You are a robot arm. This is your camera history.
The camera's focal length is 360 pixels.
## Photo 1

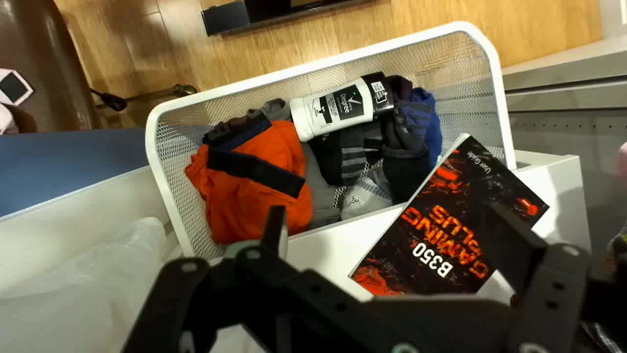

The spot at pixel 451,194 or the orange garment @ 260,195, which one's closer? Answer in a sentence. Pretty sure it's the spot at pixel 451,194.
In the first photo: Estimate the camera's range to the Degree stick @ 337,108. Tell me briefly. Approximately 513 millimeters.
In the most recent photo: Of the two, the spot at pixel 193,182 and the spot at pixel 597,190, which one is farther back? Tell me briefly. The spot at pixel 597,190.
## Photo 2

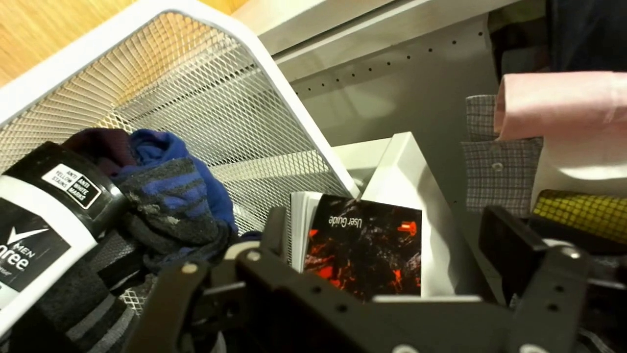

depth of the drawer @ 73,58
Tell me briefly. Somewhere near 190 millimeters.
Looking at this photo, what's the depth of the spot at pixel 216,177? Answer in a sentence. I'd estimate 357 millimeters.
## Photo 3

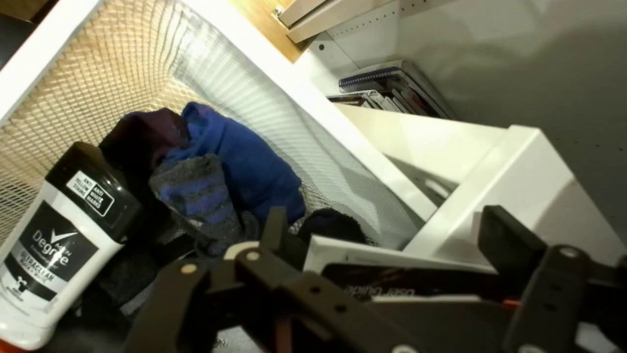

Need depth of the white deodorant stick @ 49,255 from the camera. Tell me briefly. Looks like 236 millimeters.
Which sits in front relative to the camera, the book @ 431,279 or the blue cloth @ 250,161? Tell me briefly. The book, by the look of it.
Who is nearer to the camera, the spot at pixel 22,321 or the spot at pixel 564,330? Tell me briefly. Going with the spot at pixel 564,330.
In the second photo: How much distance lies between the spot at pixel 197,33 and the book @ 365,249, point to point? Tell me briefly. Looks like 186 millimeters.
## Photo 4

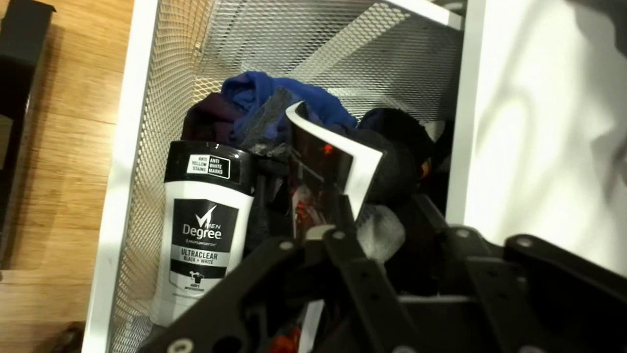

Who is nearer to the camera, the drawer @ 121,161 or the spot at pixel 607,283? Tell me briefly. The spot at pixel 607,283, it seems.
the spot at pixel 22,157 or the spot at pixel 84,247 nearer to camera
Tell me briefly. The spot at pixel 22,157.
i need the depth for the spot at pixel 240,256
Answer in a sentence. The depth is 281 millimeters.
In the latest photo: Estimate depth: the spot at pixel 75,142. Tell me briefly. 918 millimeters or so.
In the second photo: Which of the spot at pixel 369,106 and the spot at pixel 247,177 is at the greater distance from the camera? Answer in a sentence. It would be the spot at pixel 369,106.
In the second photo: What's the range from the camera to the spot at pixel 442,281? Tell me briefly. Around 336 millimeters.
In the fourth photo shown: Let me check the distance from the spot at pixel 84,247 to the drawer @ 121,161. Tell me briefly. Straight line: 900 millimeters.
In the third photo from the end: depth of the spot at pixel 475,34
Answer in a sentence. It's 448 millimeters away.
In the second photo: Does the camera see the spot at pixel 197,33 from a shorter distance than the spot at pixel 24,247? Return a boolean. false
